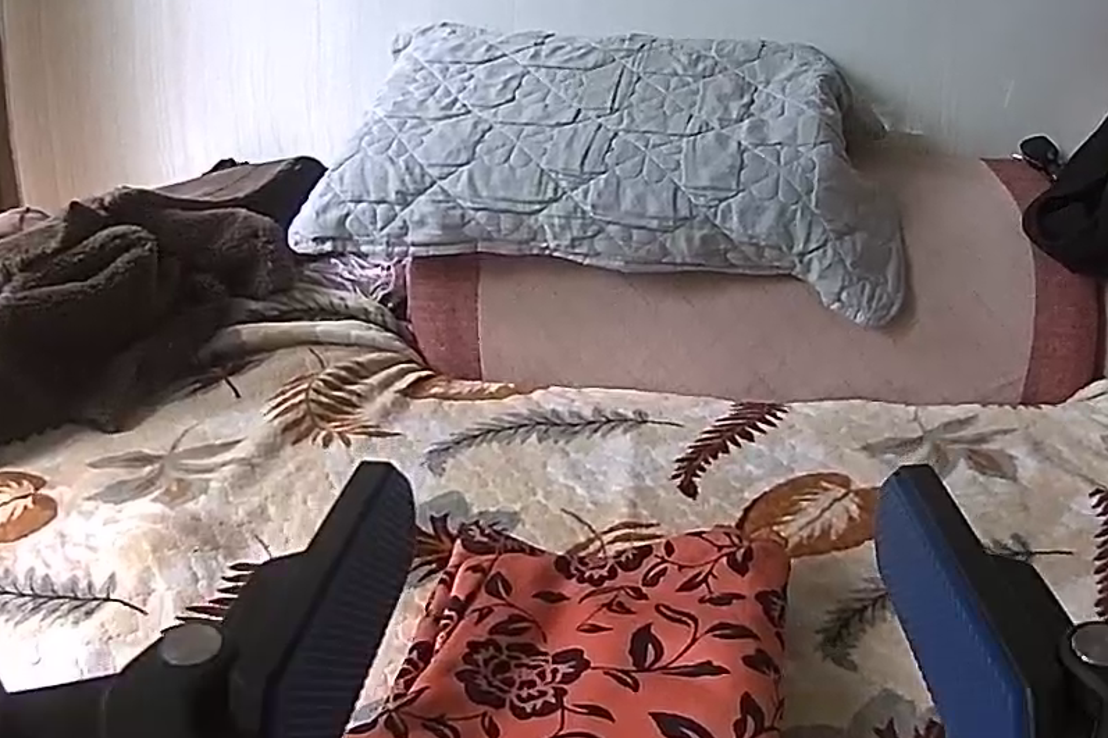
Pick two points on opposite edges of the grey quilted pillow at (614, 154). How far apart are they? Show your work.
Actual span ≈ 58.6 cm
Opposite edges: (363, 120), (887, 192)
Span in pixels = √((887 − 363)² + (192 − 120)²) = 529 px
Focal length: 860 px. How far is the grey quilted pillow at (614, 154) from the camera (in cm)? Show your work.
Depth = focal length × actual span ÷ span in pixels = 860 × 58.6 ÷ 529 = 95.3 cm
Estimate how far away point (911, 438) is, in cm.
81.6
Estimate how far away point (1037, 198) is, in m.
0.97
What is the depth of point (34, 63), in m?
1.21
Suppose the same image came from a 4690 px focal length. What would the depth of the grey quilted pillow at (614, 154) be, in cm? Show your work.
Depth = focal length × actual span ÷ span in pixels = 4690 × 58.6 ÷ 529 = 519.5 cm
